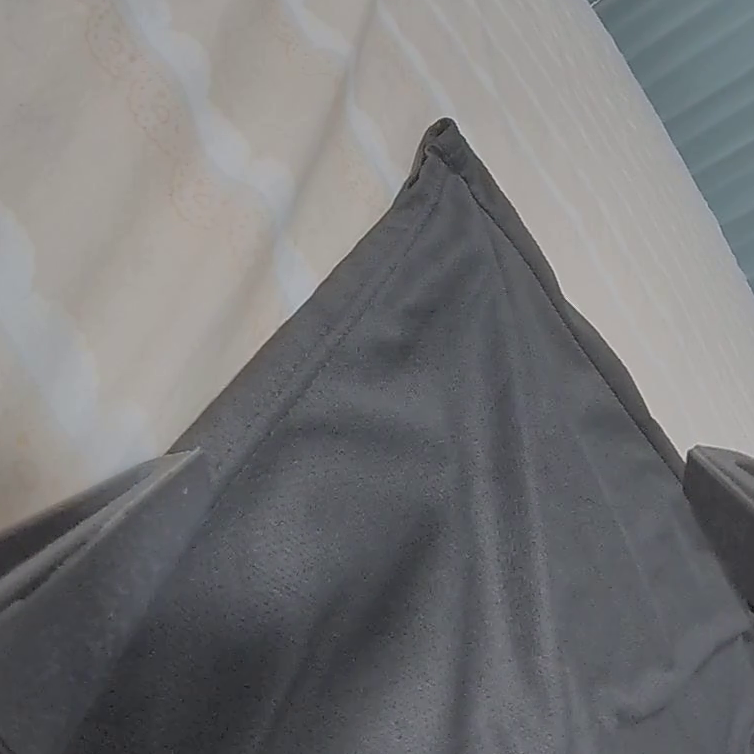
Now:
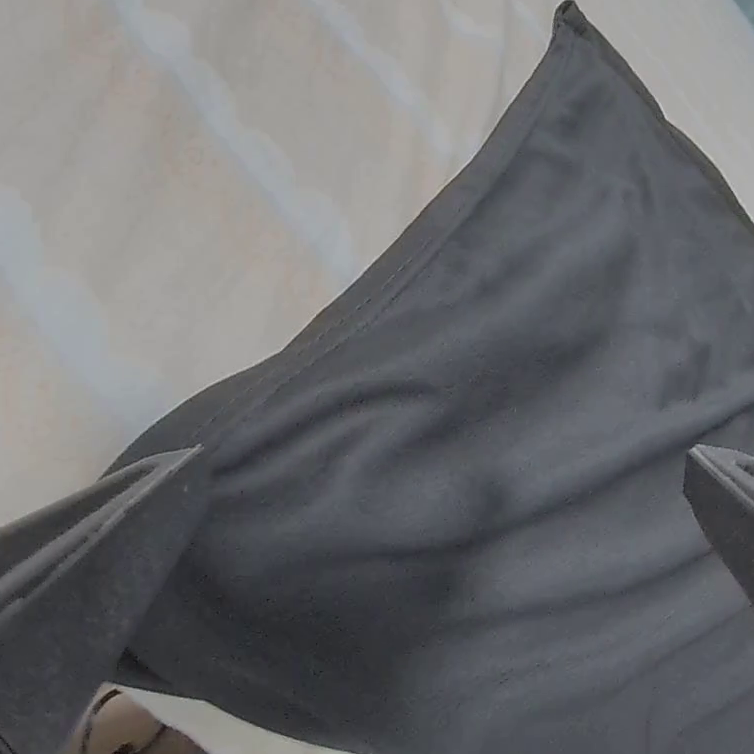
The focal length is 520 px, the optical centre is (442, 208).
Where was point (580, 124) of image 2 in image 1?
[405, 333]
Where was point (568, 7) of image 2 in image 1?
[444, 129]
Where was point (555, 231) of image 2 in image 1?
[282, 581]
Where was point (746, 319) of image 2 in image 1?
[637, 601]
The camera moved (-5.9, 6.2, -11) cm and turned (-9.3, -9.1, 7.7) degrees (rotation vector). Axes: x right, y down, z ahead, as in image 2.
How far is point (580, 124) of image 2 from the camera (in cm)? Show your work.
Match in image 1: (405, 333)
Lens distortion: small
Without the rotation = (405, 333) rotated by (9.3, 9.1, -7.7) degrees = (499, 245)
Parallax in y = 245 - 124 = 121 px
Pixels from centre = 245 - 208 = 37 px
Depth = (focal length * move down - pixels from centre * move ahead) / parallax = (520 * 6.2 - 37 * (-11)) / 121 = (3224 - (-407)) / 121 = 3631 / 121 = 30.0 cm
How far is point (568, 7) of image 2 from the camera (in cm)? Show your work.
Match in image 1: (444, 129)
Lens distortion: too large to triangulate
Estimated depth ≈ 36.6 cm
